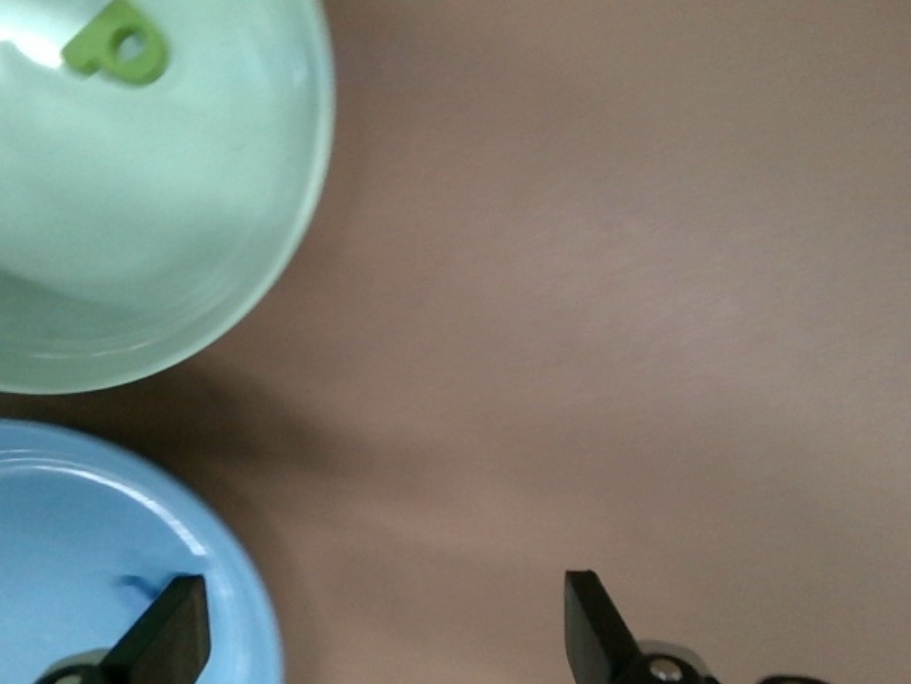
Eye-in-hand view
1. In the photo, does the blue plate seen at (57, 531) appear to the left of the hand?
Yes
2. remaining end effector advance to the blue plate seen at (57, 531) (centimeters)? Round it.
8
